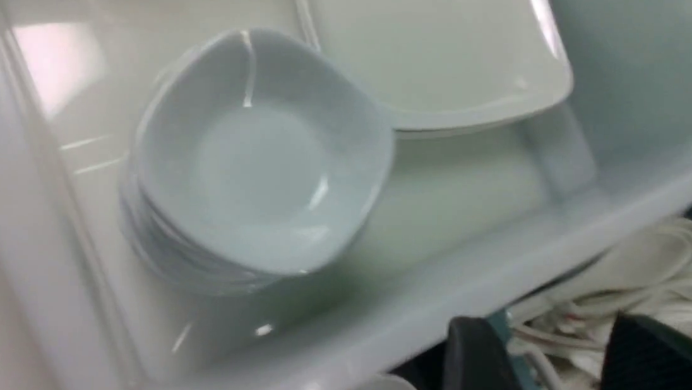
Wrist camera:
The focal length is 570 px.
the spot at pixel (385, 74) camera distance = 0.457 metres
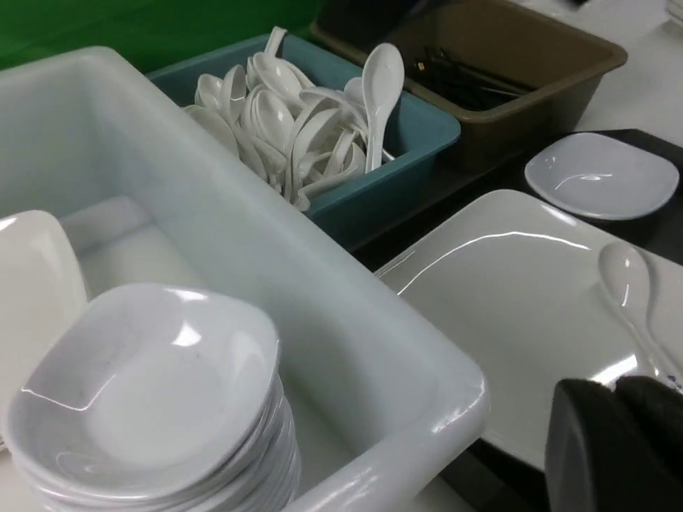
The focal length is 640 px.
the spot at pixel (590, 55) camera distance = 0.708 metres
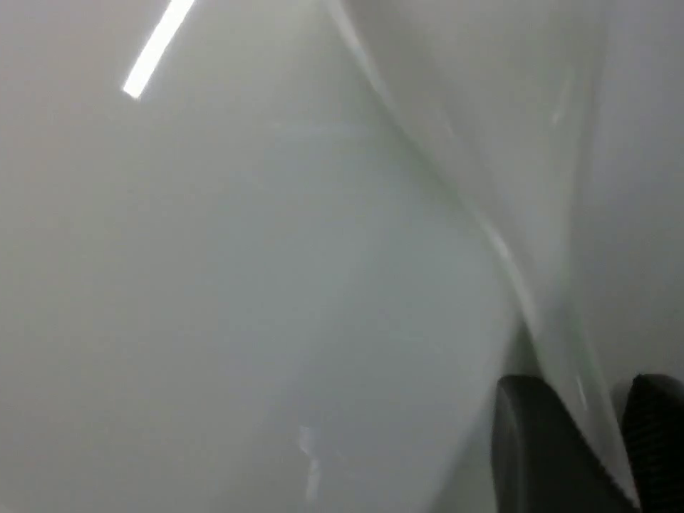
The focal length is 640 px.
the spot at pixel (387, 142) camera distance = 0.110 metres
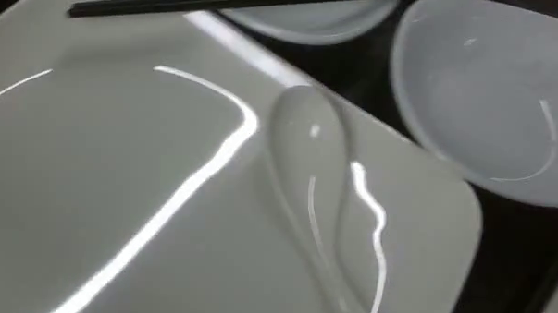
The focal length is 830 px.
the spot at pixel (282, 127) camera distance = 0.387 metres
